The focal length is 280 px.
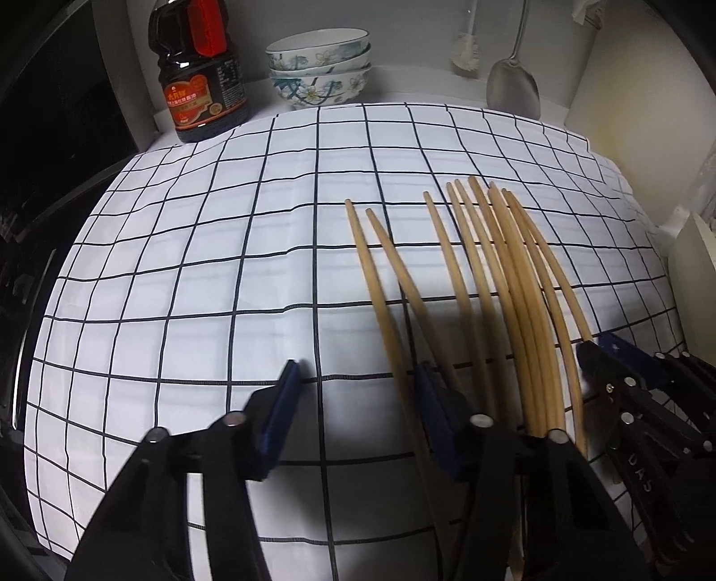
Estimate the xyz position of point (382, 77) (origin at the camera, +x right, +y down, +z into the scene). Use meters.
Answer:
(0.036, -0.319, 0.299)

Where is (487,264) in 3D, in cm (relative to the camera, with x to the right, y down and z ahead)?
(8.3, -2.2, 16.0)

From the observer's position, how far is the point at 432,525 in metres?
0.089

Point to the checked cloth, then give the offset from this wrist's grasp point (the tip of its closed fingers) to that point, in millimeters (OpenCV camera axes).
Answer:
[223,268], offset (-84, -54, 27)

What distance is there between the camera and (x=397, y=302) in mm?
146

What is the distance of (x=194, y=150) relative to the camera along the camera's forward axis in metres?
0.233

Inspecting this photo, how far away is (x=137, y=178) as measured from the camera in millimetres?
214

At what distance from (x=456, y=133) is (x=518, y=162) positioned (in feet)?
0.241

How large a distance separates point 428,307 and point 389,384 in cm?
4.7

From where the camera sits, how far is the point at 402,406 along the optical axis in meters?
0.119

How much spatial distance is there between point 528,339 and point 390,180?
0.151 m

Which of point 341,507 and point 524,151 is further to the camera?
point 524,151

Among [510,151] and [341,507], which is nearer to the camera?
[341,507]

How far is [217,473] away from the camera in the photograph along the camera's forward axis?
0.166 ft

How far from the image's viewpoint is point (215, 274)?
0.155 m

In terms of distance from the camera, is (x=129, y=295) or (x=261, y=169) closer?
(x=129, y=295)

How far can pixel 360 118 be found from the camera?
232 mm

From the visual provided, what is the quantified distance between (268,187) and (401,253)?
0.389 feet
